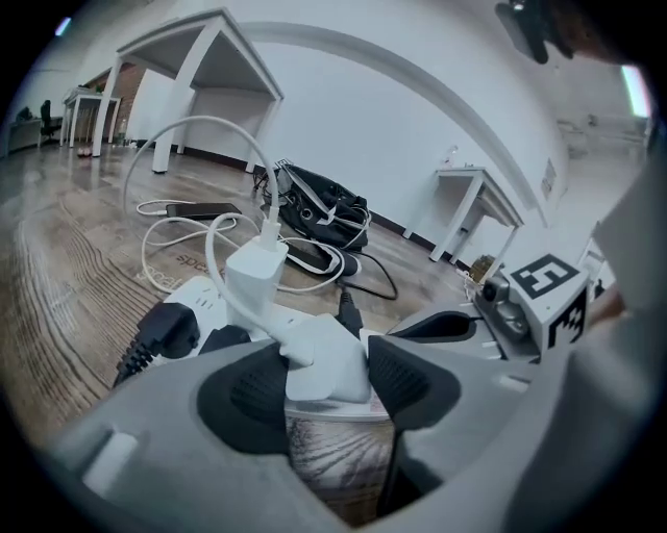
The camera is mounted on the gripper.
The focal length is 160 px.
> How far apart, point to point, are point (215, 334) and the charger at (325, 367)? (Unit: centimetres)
6.5
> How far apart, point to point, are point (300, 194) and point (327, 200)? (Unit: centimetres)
15.8
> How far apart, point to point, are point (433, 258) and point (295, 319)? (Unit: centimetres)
118.2
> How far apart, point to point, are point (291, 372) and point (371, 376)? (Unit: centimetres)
5.0
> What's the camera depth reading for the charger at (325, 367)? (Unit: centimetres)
7.1
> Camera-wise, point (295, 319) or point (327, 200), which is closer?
point (295, 319)
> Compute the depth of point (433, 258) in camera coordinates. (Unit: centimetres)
103.7
